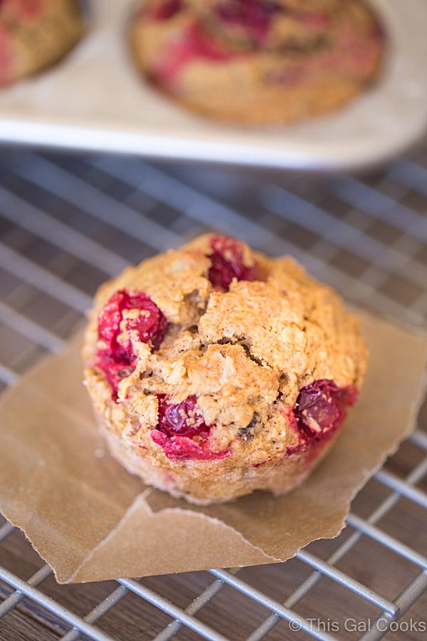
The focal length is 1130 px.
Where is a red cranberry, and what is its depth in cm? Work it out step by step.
Position in the image: (122, 345)
Edges: (113, 397), (143, 294)
Size in pixels = sqrt((143 - 113)**2 + (397 - 294)**2) = 107 px
Real size ~ 2.6 cm
Distance from the camera = focal length * real size / size in pixels = 1130 * 2.6 / 107 = 27.5 cm
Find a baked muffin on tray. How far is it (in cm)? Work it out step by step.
Position in the image: (220, 369)
Edges: (83, 352), (361, 384)
Size in pixels = sqrt((361 - 83)**2 + (384 - 352)**2) = 280 px
Real size ~ 6.8 cm
Distance from the camera = focal length * real size / size in pixels = 1130 * 6.8 / 280 = 27.4 cm
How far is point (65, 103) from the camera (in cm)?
35.9
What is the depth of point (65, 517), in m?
0.28
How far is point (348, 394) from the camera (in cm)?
28.2
